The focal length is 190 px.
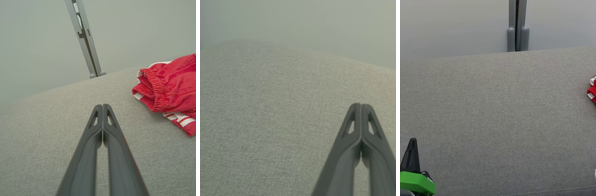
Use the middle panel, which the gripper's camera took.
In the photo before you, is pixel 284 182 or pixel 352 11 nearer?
pixel 284 182

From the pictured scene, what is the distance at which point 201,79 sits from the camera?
355 mm

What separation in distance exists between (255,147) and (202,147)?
5.5 cm

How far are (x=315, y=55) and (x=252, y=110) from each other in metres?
0.238

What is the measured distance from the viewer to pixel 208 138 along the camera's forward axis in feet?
0.838

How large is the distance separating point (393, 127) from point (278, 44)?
359 millimetres

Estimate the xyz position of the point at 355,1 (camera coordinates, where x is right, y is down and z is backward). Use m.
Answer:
(0.218, -0.377, -0.710)

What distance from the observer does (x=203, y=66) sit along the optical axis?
0.392 metres

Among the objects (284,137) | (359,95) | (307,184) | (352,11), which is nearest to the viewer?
(307,184)

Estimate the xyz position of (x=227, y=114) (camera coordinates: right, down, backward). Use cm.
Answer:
(-8.8, 2.3, -28.5)

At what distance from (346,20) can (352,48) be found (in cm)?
12.0

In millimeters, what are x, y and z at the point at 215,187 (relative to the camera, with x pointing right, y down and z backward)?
(-77, 87, -209)

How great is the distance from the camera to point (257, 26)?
0.879m

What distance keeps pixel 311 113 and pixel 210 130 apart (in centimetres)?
12.4

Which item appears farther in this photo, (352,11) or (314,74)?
(352,11)

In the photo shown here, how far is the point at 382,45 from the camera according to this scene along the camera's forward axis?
767mm

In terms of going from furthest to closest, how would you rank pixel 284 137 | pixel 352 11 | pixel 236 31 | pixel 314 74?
pixel 236 31
pixel 352 11
pixel 314 74
pixel 284 137

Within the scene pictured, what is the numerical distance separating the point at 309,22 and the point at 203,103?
0.620 meters

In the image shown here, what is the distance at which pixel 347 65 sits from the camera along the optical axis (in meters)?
0.437

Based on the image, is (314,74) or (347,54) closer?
(314,74)

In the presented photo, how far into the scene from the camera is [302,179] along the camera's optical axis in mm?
211

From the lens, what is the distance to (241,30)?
2.986ft

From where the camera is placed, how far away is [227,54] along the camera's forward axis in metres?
0.437
